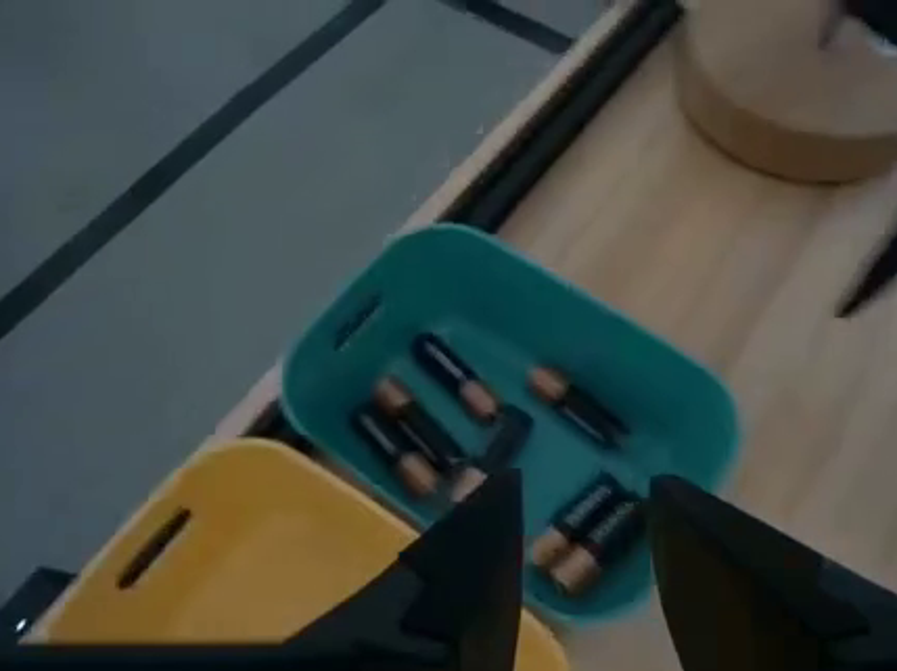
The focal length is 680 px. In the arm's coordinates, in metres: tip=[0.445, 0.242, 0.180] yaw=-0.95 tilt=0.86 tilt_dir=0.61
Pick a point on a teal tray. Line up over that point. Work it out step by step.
Teal tray: at (507, 419)
Spot straight below the gripper: (551, 622)
Offset right in the picture ≈ -0.015 m
Offset up in the picture ≈ 0.088 m
Picture right, in the arm's axes = (cos(yaw), sin(yaw)) = (cos(-0.95), sin(-0.95)) = (0.582, -0.813)
Picture up, in the arm's axes = (-sin(yaw), cos(yaw)) = (0.813, 0.582)
Move = offset right * picture right + offset up * picture up = -0.015 * (0.582, -0.813) + 0.088 * (0.813, 0.582) = (0.063, 0.063) m
New position = tip + move = (0.445, 0.242) + (0.063, 0.063) = (0.508, 0.305) m
Length of the move = sqrt(0.063^2 + 0.063^2) = 0.089 m
Lined up to begin with (within 0.02 m)? 0.089 >= 0.02, so no
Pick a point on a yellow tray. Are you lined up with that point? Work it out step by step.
Yellow tray: at (245, 565)
Spot straight below the gripper: (551, 622)
Offset right in the picture ≈ -0.117 m
Offset up in the picture ≈ 0.029 m
Picture right, in the arm's axes = (cos(yaw), sin(yaw)) = (cos(-0.95), sin(-0.95)) = (0.582, -0.813)
Picture up, in the arm's axes = (-sin(yaw), cos(yaw)) = (0.813, 0.582)
Move = offset right * picture right + offset up * picture up = -0.117 * (0.582, -0.813) + 0.029 * (0.813, 0.582) = (-0.045, 0.112) m
New position = tip + move = (0.445, 0.242) + (-0.045, 0.112) = (0.400, 0.354) m
Length of the move = sqrt((-0.045)^2 + 0.112^2) = 0.121 m
Lined up (within 0.02 m)? 0.121 >= 0.02, so no
